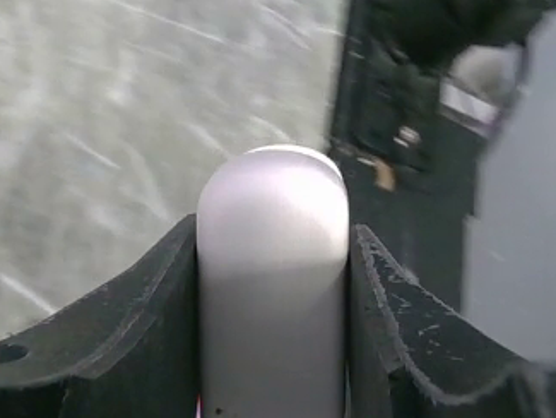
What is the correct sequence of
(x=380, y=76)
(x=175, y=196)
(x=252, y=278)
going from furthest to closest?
(x=380, y=76), (x=175, y=196), (x=252, y=278)

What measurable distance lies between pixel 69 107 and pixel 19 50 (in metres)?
0.038

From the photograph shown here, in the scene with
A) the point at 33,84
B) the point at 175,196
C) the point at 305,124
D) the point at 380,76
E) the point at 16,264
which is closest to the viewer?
the point at 16,264

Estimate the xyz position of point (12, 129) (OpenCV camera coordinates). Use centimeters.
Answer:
(-13.0, -4.0, 33.2)

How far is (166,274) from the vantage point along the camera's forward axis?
0.363ft

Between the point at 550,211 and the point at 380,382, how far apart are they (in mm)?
477

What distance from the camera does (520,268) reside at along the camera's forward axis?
1.583 ft

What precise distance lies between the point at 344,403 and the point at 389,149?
1.069 feet

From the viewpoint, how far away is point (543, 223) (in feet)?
1.663

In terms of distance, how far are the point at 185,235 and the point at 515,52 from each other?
477 millimetres

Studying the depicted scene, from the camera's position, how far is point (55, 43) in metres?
0.352

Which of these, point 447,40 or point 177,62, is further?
point 447,40

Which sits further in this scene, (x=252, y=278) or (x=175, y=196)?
(x=175, y=196)

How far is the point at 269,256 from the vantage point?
0.121 metres

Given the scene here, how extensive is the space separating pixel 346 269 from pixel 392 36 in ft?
1.182

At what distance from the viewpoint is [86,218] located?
1.115 feet

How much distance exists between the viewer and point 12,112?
1.095 ft

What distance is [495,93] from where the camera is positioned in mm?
510

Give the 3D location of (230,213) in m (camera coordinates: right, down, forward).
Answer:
(-0.009, 0.001, 0.122)

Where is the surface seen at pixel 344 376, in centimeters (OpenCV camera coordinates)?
(1.2, 3.0, 12.5)

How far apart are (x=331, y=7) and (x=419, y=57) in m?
0.070

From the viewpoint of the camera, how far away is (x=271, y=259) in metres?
0.121

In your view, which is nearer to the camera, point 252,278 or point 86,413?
point 86,413
